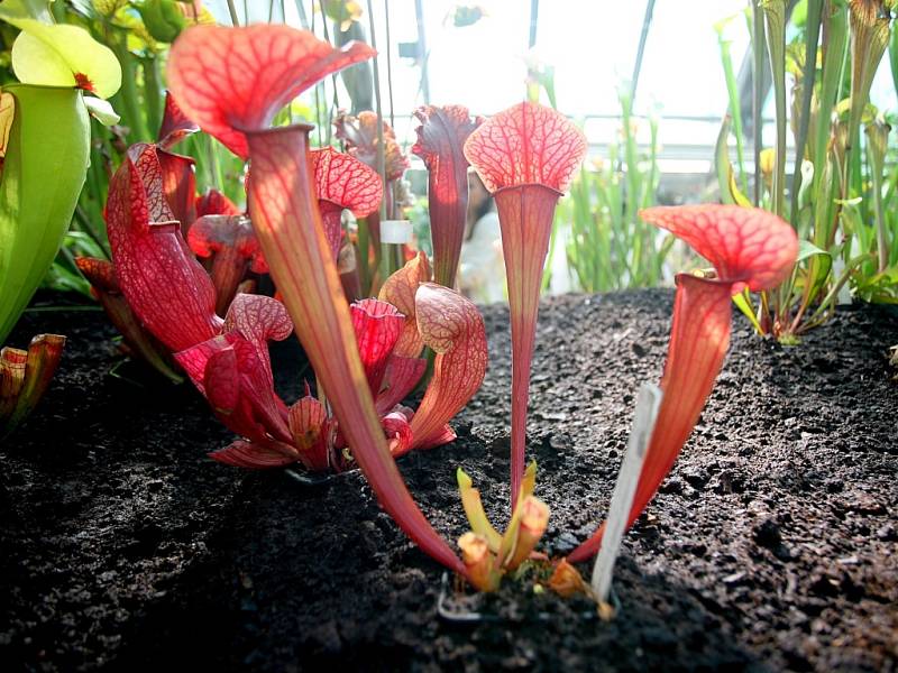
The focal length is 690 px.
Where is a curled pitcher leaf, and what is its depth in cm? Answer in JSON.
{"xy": [294, 219], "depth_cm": 33.1}
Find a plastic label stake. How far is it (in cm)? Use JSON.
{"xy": [624, 489], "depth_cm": 31.3}
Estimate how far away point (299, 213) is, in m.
0.33
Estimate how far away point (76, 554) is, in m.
0.41
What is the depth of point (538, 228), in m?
0.41
